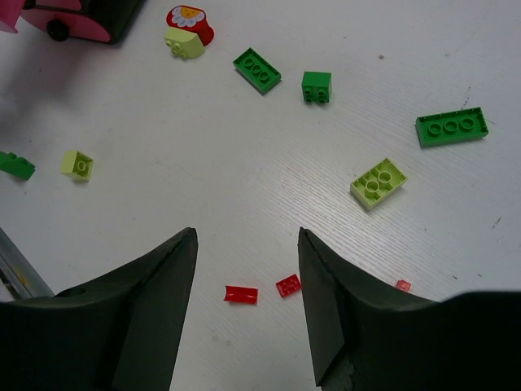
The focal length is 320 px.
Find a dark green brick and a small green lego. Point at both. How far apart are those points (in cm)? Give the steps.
Dark green brick: pixel (464, 125), depth ≈ 33.7 cm
Small green lego: pixel (383, 181), depth ≈ 33.8 cm
Offset across the image ≈ 10.6 cm
Depth offset = 33.8 - 33.7 = 0.1 cm
Straight-line distance = √(offset across the image² + depth offset²) = √(10.6² + 0.1²) = 10.6 cm
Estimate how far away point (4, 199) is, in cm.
46.1
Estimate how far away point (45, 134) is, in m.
0.48
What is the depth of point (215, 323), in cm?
34.2
